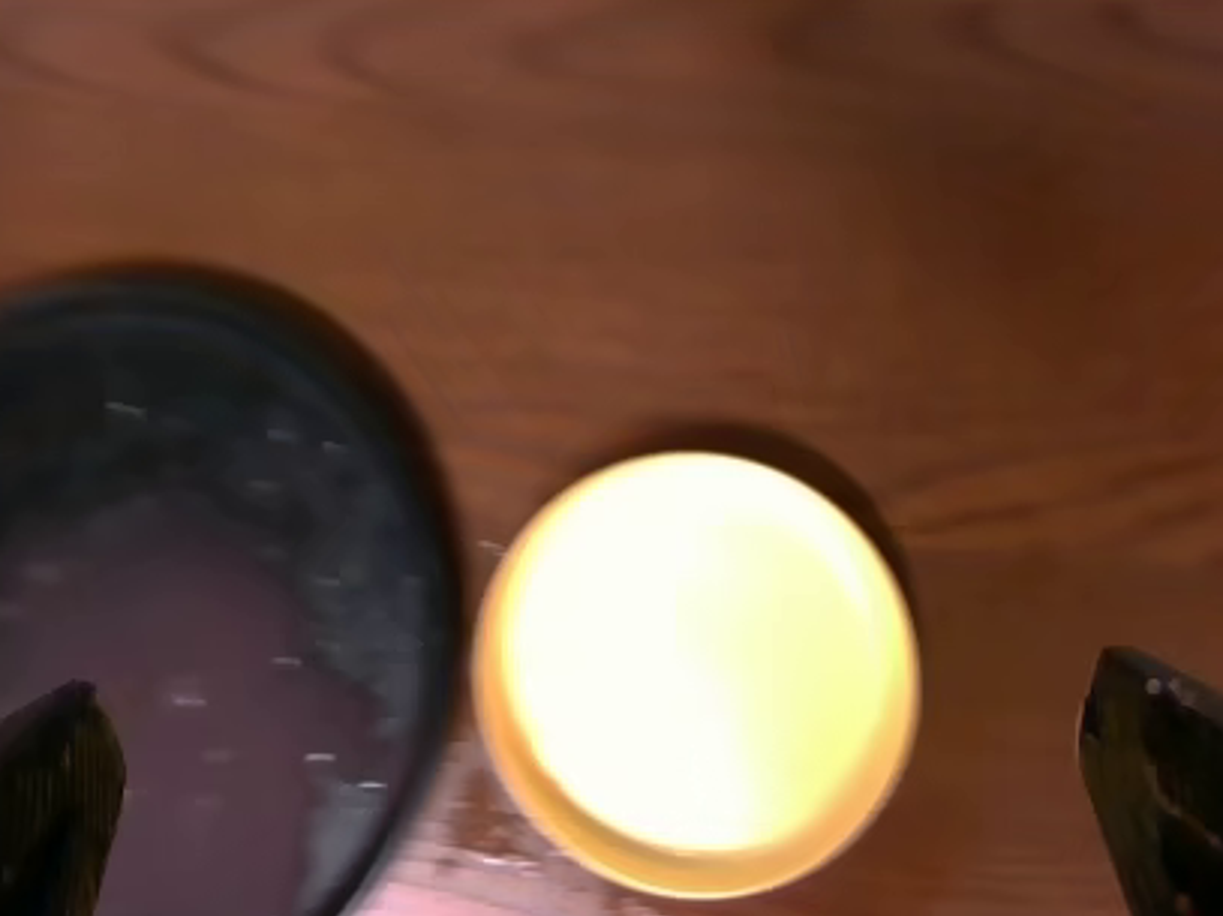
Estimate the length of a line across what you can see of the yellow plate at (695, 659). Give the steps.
Real span ≈ 19.1 cm
Opposite edges: (476, 675), (918, 675)
Apparent span = 918 − 476 = 442 px
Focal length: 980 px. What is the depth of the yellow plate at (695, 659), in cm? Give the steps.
Distance from the camera = focal length × real span / apparent span = 980 × 19.1 / 442 = 42.3 cm
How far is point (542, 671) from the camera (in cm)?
44.6
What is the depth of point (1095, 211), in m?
0.480
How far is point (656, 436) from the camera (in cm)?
47.2
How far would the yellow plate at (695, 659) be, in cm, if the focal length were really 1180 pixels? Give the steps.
Distance from the camera = focal length × real span / apparent span = 1180 × 19.1 / 442 = 51.0 cm
